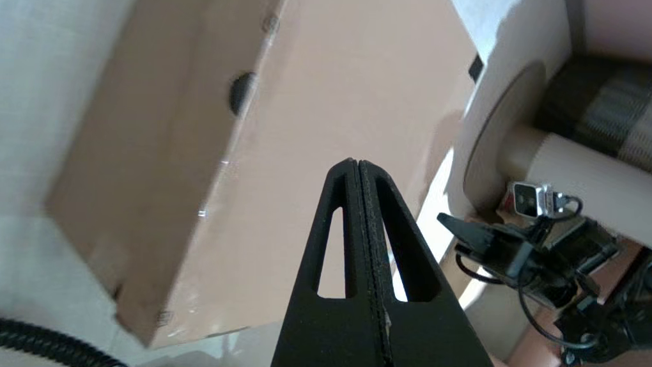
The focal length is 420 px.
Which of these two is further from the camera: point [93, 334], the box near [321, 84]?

point [93, 334]

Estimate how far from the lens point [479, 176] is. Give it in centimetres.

approx. 105.9 centimetres

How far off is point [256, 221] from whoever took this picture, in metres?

approx. 0.251 metres

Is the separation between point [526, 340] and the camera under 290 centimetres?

yes

